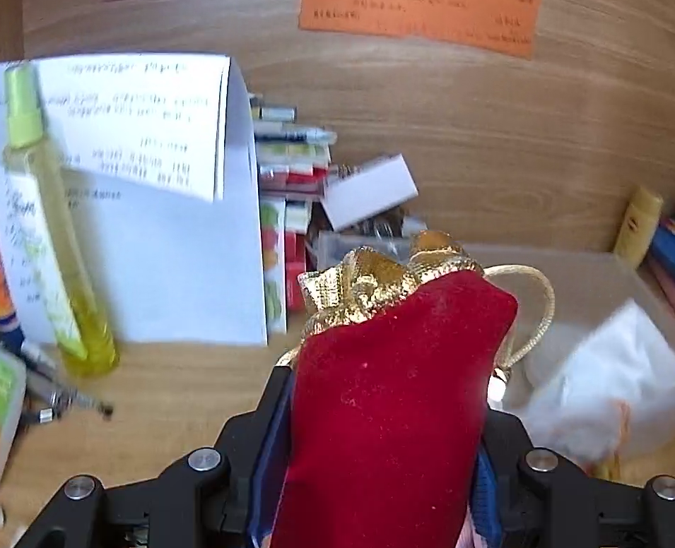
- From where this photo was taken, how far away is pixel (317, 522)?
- About 8.0 cm.
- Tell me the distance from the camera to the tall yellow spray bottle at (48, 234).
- About 21.3 cm.
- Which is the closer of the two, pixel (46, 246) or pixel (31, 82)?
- Pixel (31, 82).
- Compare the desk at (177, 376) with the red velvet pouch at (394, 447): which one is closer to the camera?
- The red velvet pouch.
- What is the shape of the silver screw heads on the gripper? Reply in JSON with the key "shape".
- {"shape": "round"}
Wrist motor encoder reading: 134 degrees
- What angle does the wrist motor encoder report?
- The wrist motor encoder reports 134 degrees.
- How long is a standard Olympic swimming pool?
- A standard Olympic swimming pool is 50 metres long.
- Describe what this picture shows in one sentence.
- A black gripper holds a red velvety pouch with a gold top and cord above a cluttered wooden desk, with papers, a bottle of yellow-green liquid and a clear plastic bin behind it.
